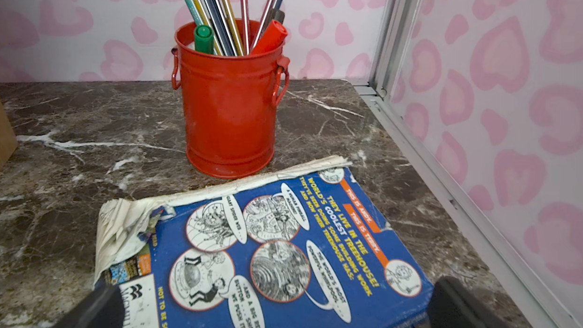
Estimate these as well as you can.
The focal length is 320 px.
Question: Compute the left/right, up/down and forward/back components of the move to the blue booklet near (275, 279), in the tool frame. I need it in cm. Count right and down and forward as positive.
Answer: [-0.2, 8.0, 7.3]

